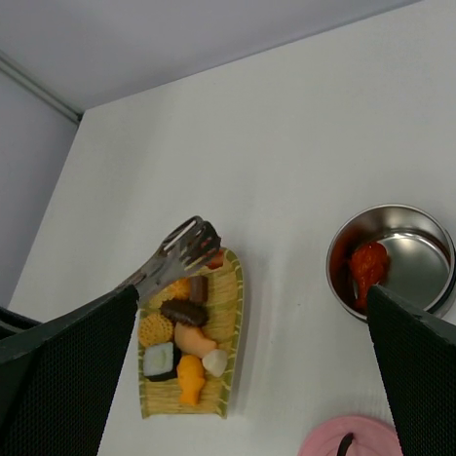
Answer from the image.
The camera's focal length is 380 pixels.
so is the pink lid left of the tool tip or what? No
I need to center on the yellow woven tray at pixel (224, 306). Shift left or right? It's left for the yellow woven tray.
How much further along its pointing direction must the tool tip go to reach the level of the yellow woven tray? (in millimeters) I'd say 168 mm.
